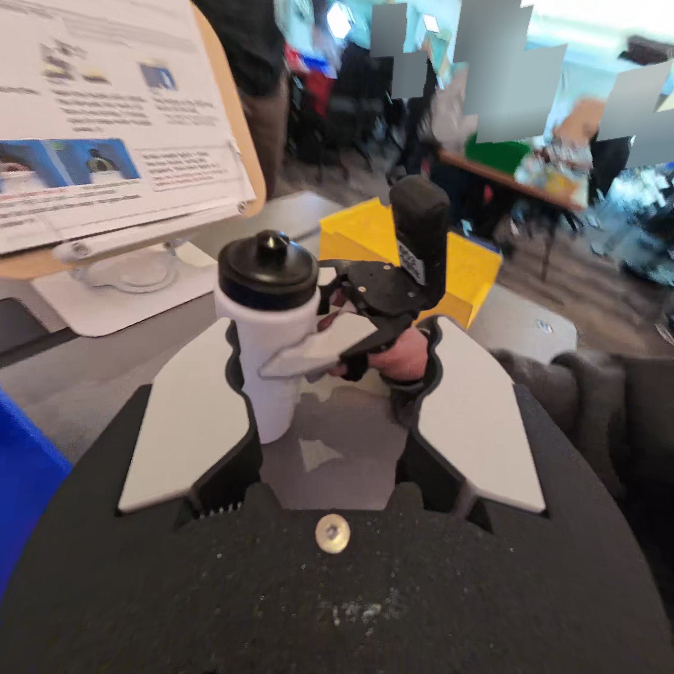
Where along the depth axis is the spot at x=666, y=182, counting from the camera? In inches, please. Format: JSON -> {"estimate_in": 141.0}
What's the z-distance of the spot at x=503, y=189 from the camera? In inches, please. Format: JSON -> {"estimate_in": 62.0}
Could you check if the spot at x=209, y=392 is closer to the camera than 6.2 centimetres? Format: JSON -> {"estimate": false}
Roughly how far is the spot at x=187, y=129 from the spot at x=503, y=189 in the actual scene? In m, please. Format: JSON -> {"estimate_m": 1.754}
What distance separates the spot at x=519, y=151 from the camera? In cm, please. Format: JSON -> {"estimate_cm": 135.9}
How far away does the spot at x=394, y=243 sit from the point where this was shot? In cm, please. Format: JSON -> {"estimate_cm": 62.8}
